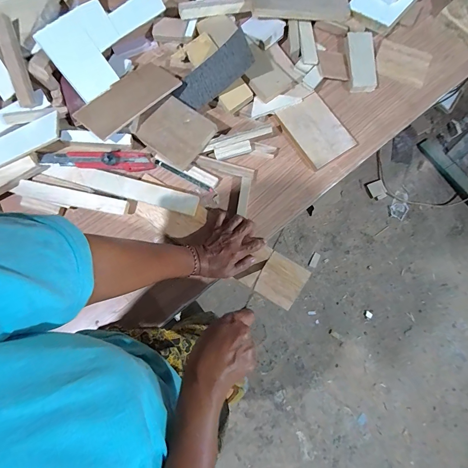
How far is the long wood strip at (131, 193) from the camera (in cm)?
49.5
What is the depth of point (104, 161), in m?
0.487
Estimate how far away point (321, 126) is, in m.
0.510
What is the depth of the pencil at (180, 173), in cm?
51.4
